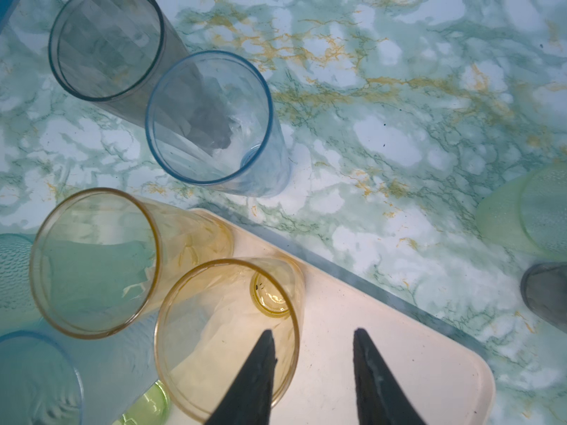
**How distant is the tray at 379,354 from pixel 499,245? Round it.**
It's about 10 inches.

**Can you tell how far the tray at 379,354 is from the camera? Round it.**
3 inches from the camera.

**Compared with pixel 73,219, is pixel 479,219 closer to the camera? (yes/no)**
no

